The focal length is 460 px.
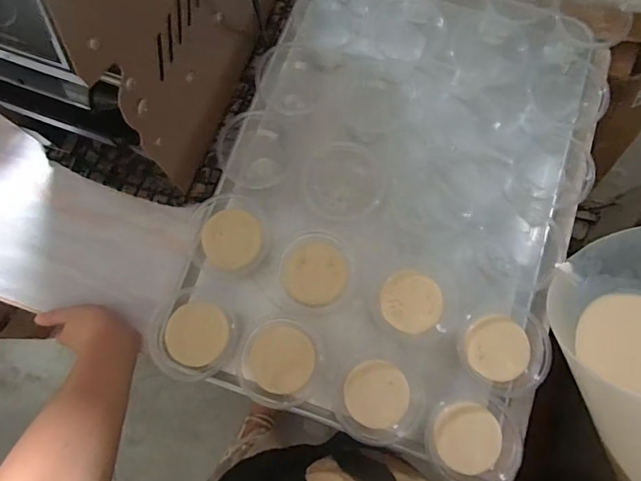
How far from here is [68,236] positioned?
58.6 cm

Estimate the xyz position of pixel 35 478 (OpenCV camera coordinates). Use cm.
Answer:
(-20.4, 17.0, 32.8)

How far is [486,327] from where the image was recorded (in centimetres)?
50.0

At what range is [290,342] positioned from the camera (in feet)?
1.674

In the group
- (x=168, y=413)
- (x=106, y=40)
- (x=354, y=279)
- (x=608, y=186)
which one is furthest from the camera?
(x=168, y=413)

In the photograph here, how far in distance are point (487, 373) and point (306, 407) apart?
189 mm

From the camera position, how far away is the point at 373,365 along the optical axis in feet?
1.616

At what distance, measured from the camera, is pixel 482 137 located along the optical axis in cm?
59.8

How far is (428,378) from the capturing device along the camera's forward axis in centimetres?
55.5

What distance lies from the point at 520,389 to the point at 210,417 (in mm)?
931

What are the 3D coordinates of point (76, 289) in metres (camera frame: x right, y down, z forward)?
(-0.307, 0.061, 0.571)

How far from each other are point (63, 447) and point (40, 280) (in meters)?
0.291

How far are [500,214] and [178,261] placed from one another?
41.0cm

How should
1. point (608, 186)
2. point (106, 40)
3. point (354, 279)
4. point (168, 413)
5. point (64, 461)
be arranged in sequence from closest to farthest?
point (106, 40) < point (64, 461) < point (354, 279) < point (608, 186) < point (168, 413)

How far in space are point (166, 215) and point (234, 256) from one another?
0.426 ft

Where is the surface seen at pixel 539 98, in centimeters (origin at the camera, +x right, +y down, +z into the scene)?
(28.8, -18.7, 60.0)

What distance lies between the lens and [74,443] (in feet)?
1.190

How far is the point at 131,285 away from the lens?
57.0 centimetres

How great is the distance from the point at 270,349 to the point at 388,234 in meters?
0.205

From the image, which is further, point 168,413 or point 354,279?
point 168,413

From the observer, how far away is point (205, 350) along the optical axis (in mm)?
489

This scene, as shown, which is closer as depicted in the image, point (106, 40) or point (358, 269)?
point (106, 40)

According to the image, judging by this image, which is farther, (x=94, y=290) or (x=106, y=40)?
(x=94, y=290)
